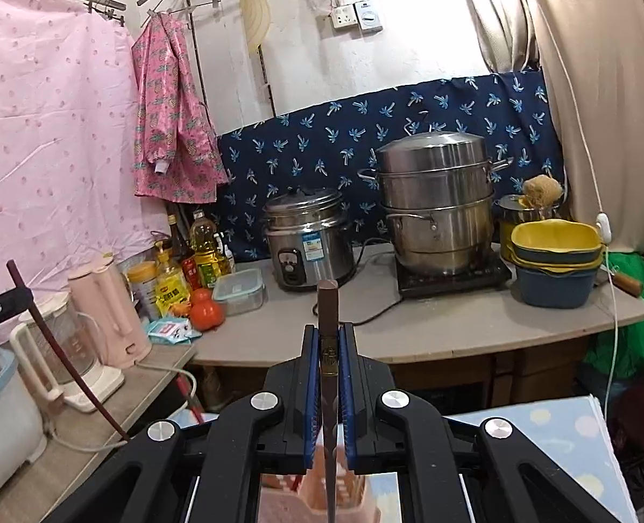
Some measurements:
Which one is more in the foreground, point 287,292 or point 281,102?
Point 287,292.
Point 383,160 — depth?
Around 74.4 centimeters.
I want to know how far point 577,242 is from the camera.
Around 60.5 centimeters.
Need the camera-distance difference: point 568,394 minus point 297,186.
Around -44.8 centimeters.
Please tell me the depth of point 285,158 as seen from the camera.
Around 110.5 centimeters.
